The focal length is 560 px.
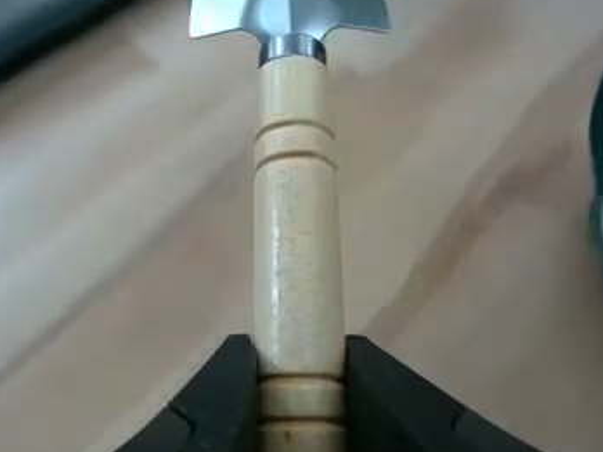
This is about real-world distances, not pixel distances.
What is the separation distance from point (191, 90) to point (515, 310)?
19.7 centimetres

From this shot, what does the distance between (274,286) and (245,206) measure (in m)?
0.17

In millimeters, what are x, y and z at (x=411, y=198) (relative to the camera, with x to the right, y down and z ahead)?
(51, -13, 274)

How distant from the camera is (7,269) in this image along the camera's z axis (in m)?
0.24

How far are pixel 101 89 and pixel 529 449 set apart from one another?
293 millimetres

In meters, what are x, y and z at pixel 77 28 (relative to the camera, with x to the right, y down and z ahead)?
(-0.135, -0.119, 0.332)

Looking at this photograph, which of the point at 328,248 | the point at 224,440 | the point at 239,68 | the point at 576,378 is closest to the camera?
the point at 224,440

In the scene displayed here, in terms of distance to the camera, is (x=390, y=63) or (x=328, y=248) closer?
(x=328, y=248)

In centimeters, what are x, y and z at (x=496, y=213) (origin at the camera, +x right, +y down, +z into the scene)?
(9.0, -0.5, 27.1)

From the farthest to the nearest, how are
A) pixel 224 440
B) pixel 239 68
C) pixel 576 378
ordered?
1. pixel 239 68
2. pixel 576 378
3. pixel 224 440

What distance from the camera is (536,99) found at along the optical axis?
0.32 meters

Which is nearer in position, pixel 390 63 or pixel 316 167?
pixel 316 167

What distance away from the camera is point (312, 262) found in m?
0.10

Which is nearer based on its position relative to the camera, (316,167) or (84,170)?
(316,167)

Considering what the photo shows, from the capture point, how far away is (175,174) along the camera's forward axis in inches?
10.77

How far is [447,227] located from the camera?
265 millimetres

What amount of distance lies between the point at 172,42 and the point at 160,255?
0.15m

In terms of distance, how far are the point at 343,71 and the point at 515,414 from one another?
0.20 metres

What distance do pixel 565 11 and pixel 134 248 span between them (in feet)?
0.98

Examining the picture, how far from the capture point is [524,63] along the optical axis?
1.104 ft

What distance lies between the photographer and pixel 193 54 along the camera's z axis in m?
0.33

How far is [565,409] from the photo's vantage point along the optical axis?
0.715 feet

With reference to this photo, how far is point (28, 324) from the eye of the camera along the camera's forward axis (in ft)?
0.73
